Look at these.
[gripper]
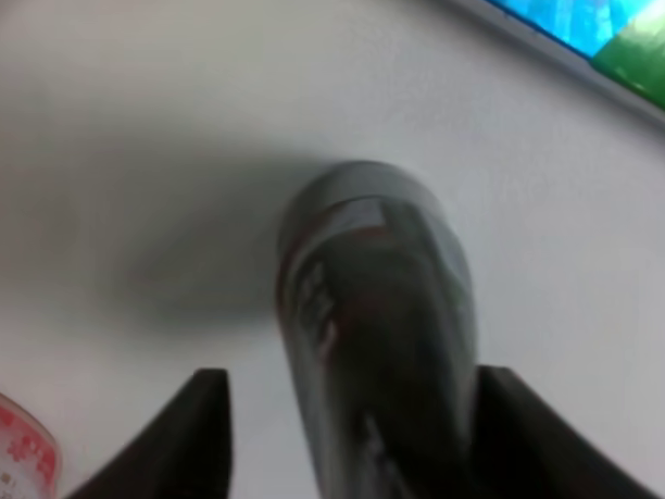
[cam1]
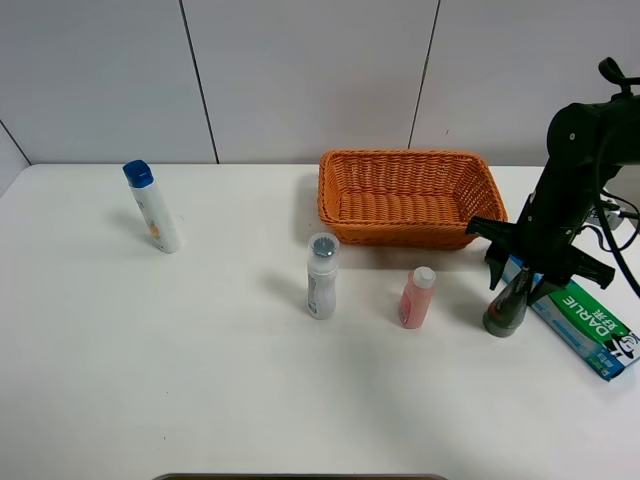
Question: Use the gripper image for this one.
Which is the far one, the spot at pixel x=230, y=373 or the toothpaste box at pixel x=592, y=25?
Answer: The spot at pixel x=230, y=373 is the farther one.

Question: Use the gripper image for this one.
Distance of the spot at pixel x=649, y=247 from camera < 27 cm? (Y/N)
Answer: Y.

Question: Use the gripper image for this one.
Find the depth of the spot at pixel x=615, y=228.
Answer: I'd estimate 18.8 cm.

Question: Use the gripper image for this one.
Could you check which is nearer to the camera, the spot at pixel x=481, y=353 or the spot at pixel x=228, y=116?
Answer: It's the spot at pixel x=228, y=116.

